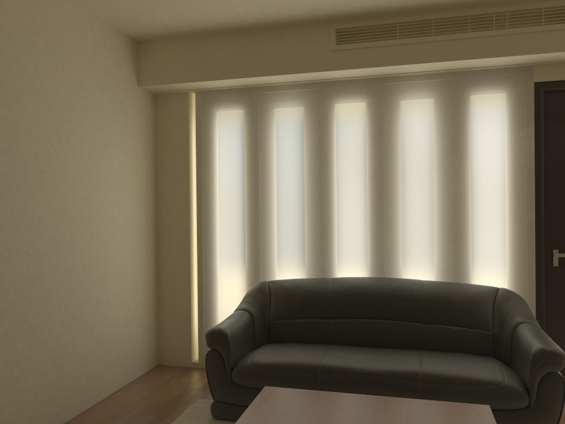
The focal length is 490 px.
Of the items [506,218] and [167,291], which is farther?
[167,291]

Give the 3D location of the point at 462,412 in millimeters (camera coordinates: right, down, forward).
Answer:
(880, 983, 2397)

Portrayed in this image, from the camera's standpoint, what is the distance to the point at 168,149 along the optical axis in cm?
467

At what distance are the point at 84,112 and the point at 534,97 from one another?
3.49m

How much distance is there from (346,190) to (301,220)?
0.47 m

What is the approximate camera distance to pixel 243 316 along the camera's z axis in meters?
3.84

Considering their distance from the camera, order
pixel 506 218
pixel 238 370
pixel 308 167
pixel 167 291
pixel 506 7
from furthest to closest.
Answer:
pixel 167 291, pixel 308 167, pixel 506 218, pixel 506 7, pixel 238 370

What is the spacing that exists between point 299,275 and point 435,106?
184 cm

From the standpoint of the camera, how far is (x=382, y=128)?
4.14m

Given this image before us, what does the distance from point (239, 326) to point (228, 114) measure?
1.94 m

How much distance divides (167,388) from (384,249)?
2160 millimetres

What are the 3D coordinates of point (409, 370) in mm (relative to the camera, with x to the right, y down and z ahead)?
(813, 1014, 3128)

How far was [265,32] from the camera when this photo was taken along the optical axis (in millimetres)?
4099

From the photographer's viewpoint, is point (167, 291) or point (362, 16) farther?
point (167, 291)

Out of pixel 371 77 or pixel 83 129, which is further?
pixel 371 77

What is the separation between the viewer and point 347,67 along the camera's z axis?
155 inches

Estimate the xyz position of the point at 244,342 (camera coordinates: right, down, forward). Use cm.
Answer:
(-28, 98, 367)

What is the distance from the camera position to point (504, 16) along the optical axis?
3720 mm

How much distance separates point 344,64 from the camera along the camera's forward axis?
3937mm

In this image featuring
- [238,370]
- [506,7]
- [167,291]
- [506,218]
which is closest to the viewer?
[238,370]

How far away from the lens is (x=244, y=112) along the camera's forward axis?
4452 millimetres

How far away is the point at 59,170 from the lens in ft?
11.2

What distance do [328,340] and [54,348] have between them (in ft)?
6.47
